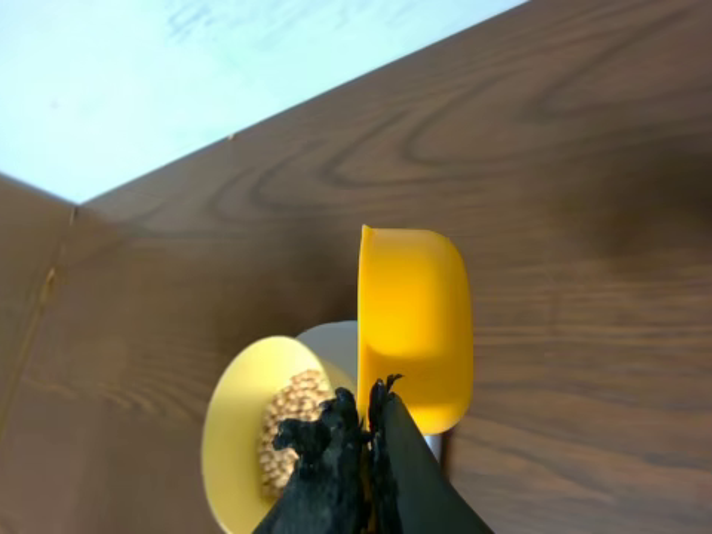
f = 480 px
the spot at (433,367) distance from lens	0.118 m
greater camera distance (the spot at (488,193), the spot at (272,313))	the spot at (272,313)
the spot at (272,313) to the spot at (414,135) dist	0.206 m
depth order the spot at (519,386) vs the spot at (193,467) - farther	the spot at (193,467)
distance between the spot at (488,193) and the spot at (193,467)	0.363 m
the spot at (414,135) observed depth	0.409 m
